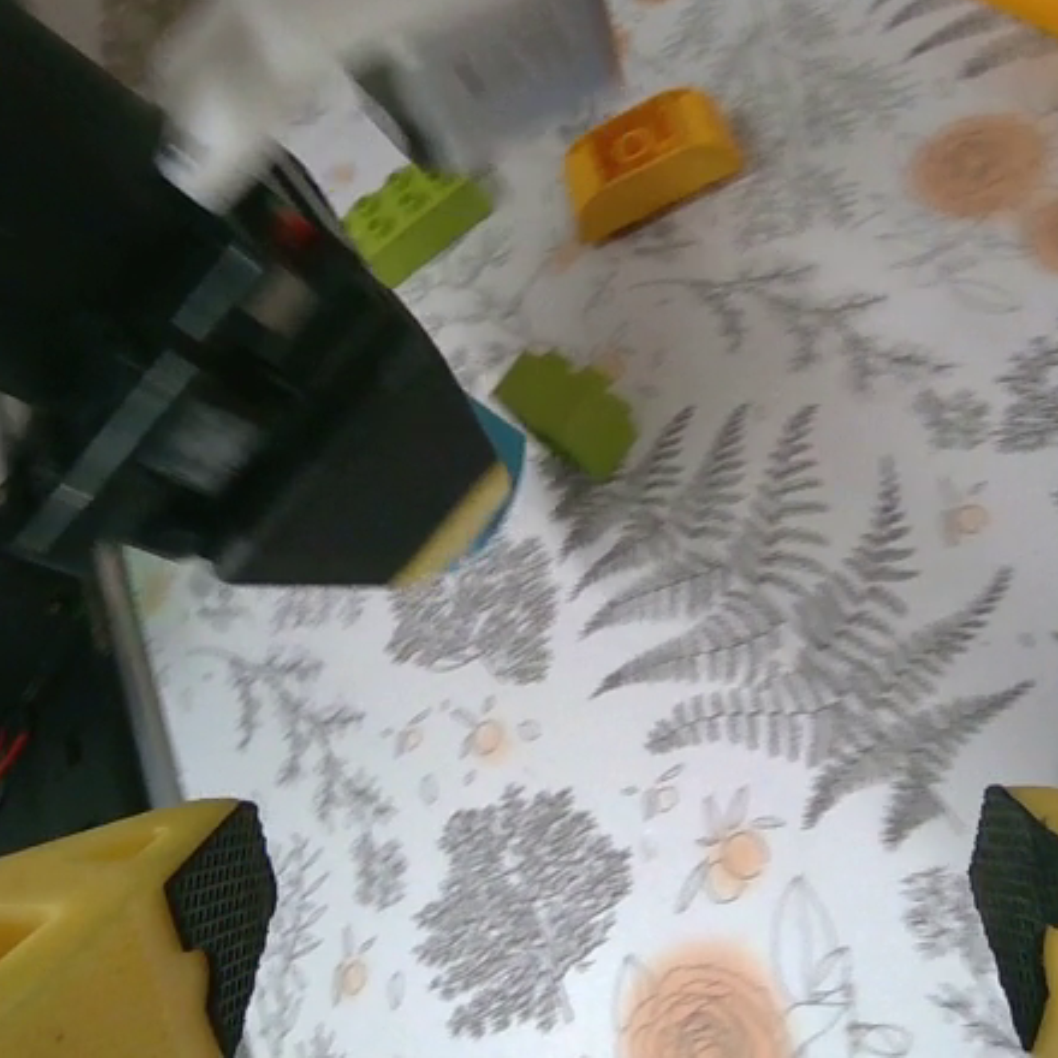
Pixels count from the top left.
Judging from the image, the green lego is about 44 mm long.
The z-distance from the camera to the green lego is 266 mm.
The green lego has a width of 25 mm.
